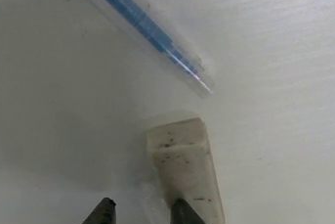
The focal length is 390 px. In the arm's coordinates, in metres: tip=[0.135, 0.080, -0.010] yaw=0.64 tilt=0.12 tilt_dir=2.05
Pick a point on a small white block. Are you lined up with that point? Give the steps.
Small white block: pixel (187, 165)
Spot straight below the gripper: (142, 188)
Gap right in the image: about 0.017 m
Gap up in the image: about 0.024 m
Image right, in the arm's axes = (cos(yaw), sin(yaw)) = (cos(0.64), sin(0.64)) = (0.802, 0.597)
Image up, in the arm's axes = (-sin(yaw), cos(yaw)) = (-0.597, 0.802)
Move = gap right * image right + gap up * image up = 0.017 * (0.802, 0.597) + 0.024 * (-0.597, 0.802) = (-0.001, 0.029) m
Target = tip + move = (0.135, 0.080) + (-0.001, 0.029) = (0.134, 0.109) m
Distance to move = sqrt((-0.001)^2 + 0.029^2) = 0.029 m
Lined up (within 0.02 m)? 0.029 >= 0.02, so no
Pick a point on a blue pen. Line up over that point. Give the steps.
Blue pen: pixel (133, 12)
Spot straight below the gripper: (142, 188)
Gap right in the image: about 0.000 m
Gap up in the image: about 0.075 m
Image right, in the arm's axes = (cos(yaw), sin(yaw)) = (cos(0.64), sin(0.64)) = (0.802, 0.597)
Image up, in the arm's axes = (-sin(yaw), cos(yaw)) = (-0.597, 0.802)
Move = gap right * image right + gap up * image up = 0.000 * (0.802, 0.597) + 0.075 * (-0.597, 0.802) = (-0.045, 0.060) m
Target = tip + move = (0.135, 0.080) + (-0.045, 0.060) = (0.090, 0.140) m
Distance to move = sqrt((-0.045)^2 + 0.060^2) = 0.075 m
Already lined up (within 0.02 m)? 0.075 >= 0.02, so no
